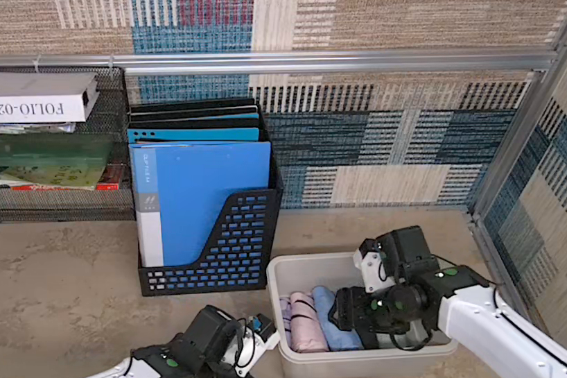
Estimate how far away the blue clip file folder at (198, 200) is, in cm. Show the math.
Real span ≈ 22.6 cm
Endpoints: (198, 140), (198, 261)
Span in pixels = 261 - 140 = 121 px
Focal length ≈ 530 px
Distance = focal length · real span / span in pixels = 530 · 22.6 / 121 = 99.0 cm
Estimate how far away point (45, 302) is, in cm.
108.1
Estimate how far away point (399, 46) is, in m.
0.961
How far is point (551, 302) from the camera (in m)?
1.028
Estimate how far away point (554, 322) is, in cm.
102.7
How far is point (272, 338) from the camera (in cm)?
79.6
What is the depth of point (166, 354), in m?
0.672
